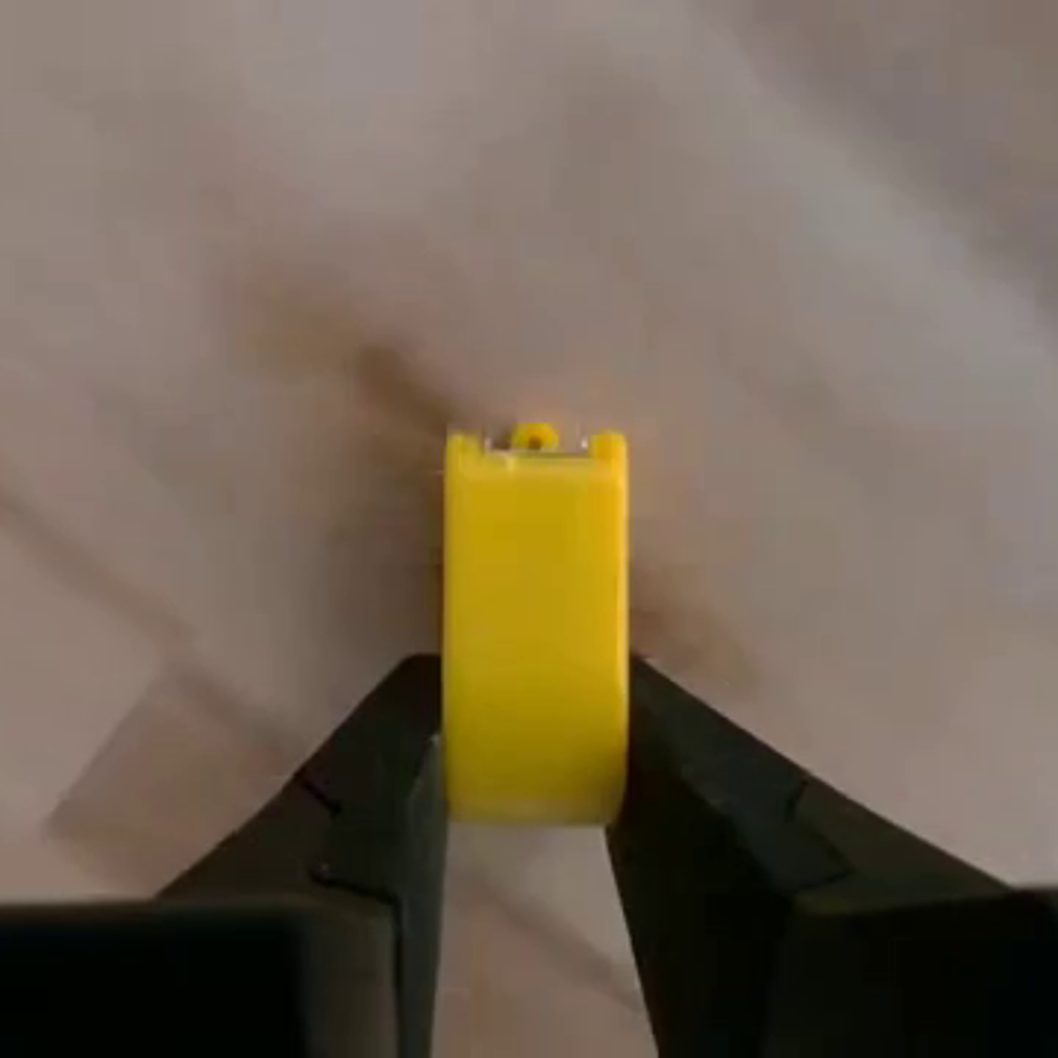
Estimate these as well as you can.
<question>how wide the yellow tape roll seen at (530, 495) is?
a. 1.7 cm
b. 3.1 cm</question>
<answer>a</answer>
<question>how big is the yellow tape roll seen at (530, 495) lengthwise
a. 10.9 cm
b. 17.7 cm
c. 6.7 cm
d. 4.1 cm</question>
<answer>d</answer>
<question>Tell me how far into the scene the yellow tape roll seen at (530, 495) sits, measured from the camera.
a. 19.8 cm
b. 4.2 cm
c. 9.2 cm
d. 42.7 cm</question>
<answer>c</answer>
